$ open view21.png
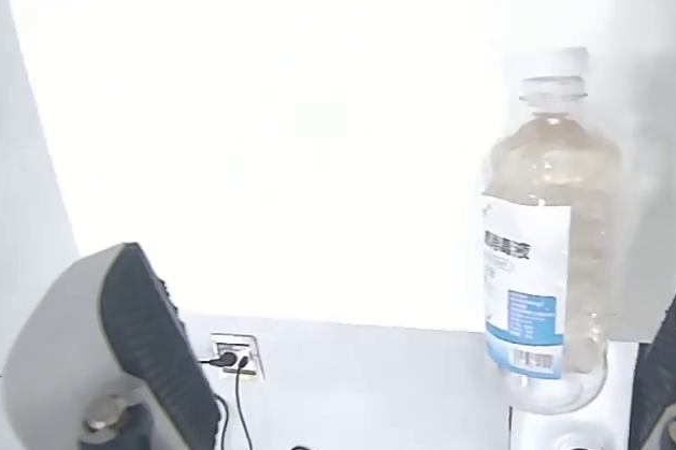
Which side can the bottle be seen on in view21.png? right
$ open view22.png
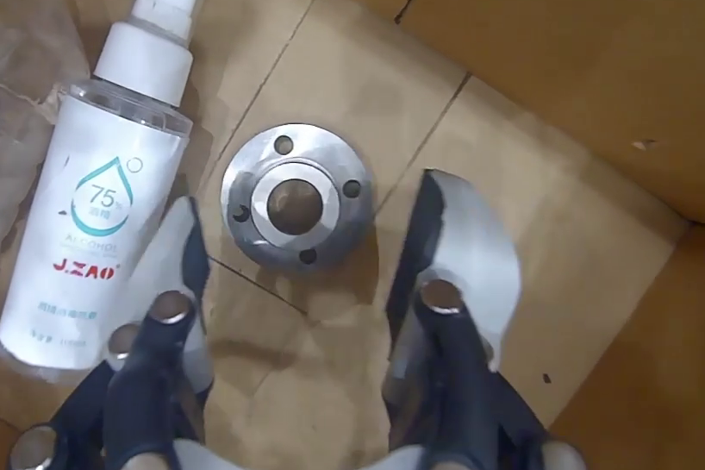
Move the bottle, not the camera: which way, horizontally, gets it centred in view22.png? right
